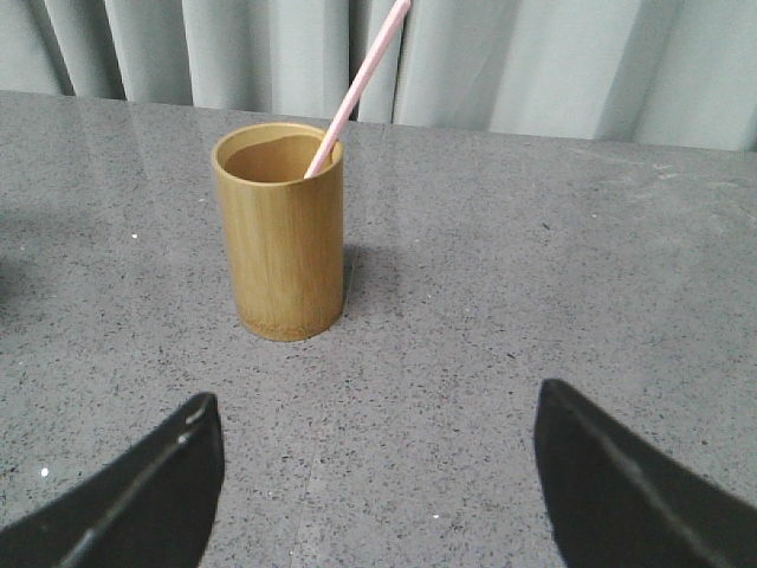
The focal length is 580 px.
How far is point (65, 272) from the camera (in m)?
0.461
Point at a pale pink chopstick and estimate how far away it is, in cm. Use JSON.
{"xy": [393, 23], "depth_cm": 33.9}
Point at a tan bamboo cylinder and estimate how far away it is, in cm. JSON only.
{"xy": [282, 218], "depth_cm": 34.1}
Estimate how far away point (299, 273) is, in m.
0.372
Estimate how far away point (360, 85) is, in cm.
35.8
